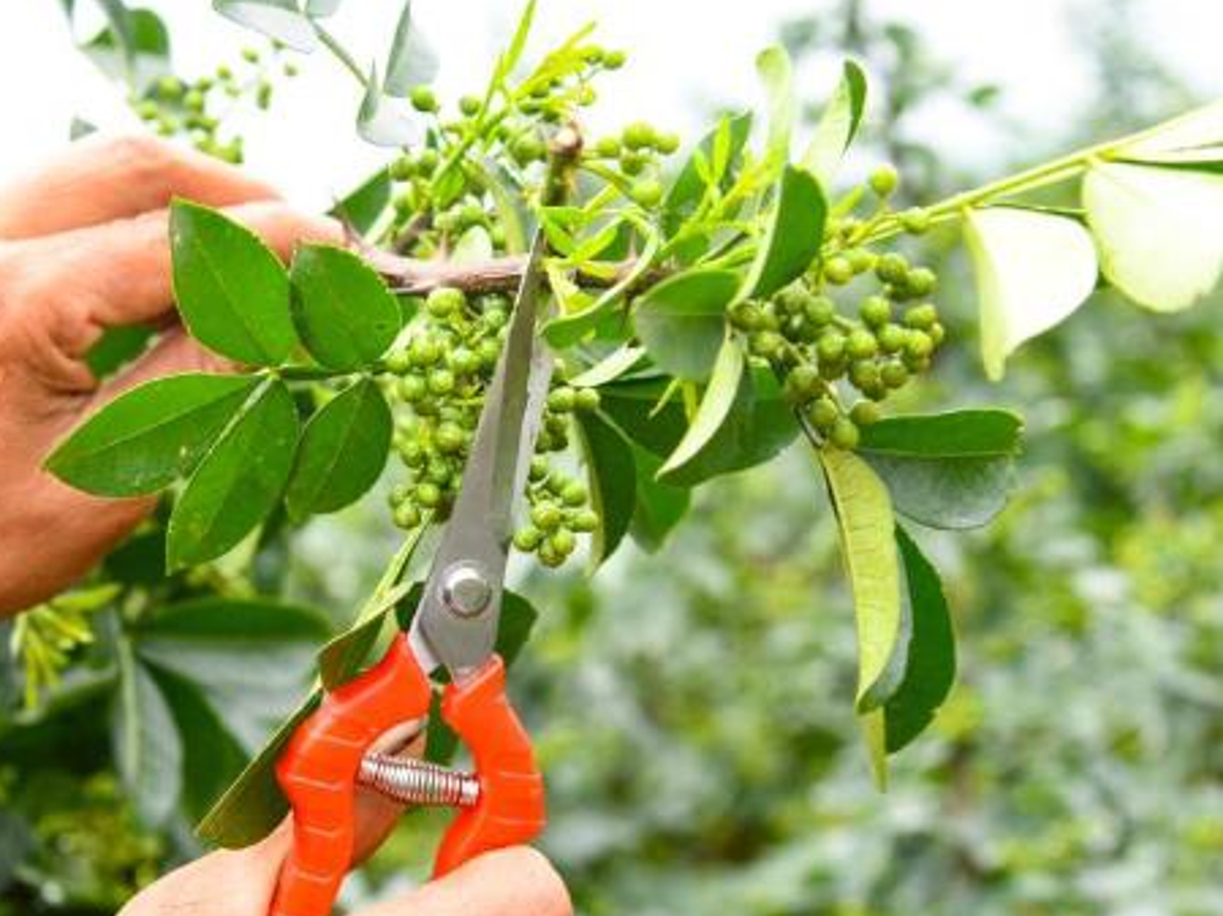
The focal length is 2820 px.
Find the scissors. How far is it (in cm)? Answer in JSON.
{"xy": [414, 667], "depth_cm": 56.9}
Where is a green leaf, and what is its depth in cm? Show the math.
Position in the image: (868, 580)
Edges: (854, 455), (884, 781)
Apparent span = √((884 - 854)² + (781 - 455)²) = 327 px
Actual span ≈ 6.2 cm
Distance = focal length · actual span / apparent span = 2820 · 6.2 / 327 = 53.5 cm
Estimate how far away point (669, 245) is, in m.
0.523
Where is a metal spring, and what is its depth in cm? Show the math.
Position in the image: (417, 781)
Edges: (360, 770), (479, 795)
Apparent span = √((479 - 360)² + (795 - 770)²) = 122 px
Actual span ≈ 2.5 cm
Distance = focal length · actual span / apparent span = 2820 · 2.5 / 122 = 57.8 cm
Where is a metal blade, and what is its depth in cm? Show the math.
Position in the image: (487, 496)
Edges: (449, 670), (542, 240)
Apparent span = √((542 - 449)² + (670 - 240)²) = 440 px
Actual span ≈ 8.8 cm
Distance = focal length · actual span / apparent span = 2820 · 8.8 / 440 = 56.4 cm
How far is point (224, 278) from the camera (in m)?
0.558
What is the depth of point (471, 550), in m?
0.565
